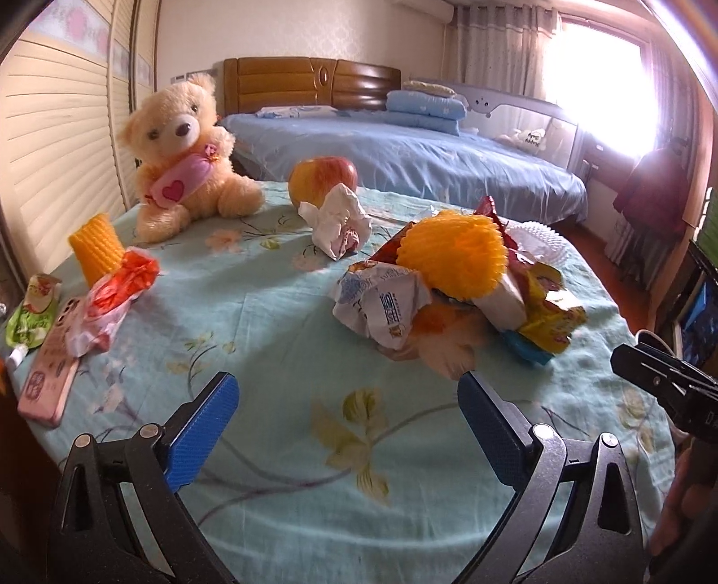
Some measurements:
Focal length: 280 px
Report the depth value at the white wrapper located at (377,298).
It's roughly 7.1 inches from the lens.
In the real world, how wide is the white wrapper located at (377,298)?
My estimate is 2.2 inches.
depth from camera for the red apple located at (313,177)
Looks like 12.3 inches.
Straight-line distance, the white wrapper located at (377,298) to the red apple located at (313,177)?
Roughly 8.1 inches.
